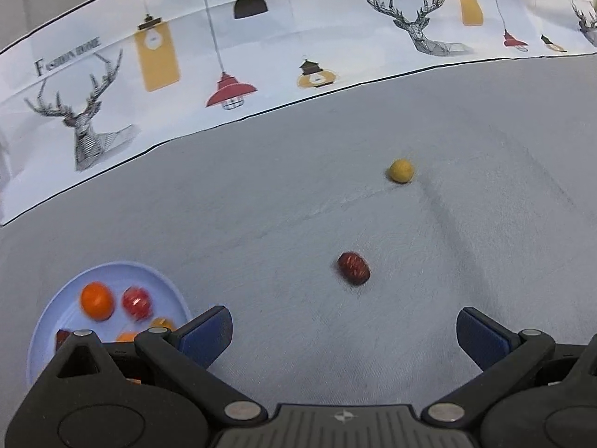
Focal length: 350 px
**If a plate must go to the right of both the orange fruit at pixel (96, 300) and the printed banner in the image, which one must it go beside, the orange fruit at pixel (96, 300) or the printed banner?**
the printed banner

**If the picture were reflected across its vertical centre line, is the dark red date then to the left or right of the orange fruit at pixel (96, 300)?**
left

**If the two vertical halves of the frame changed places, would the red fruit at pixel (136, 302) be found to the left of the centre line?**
no

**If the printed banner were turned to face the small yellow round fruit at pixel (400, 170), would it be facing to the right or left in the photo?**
right

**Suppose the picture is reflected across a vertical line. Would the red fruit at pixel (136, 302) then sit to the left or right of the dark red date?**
right

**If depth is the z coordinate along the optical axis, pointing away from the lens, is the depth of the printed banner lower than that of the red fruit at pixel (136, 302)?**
no

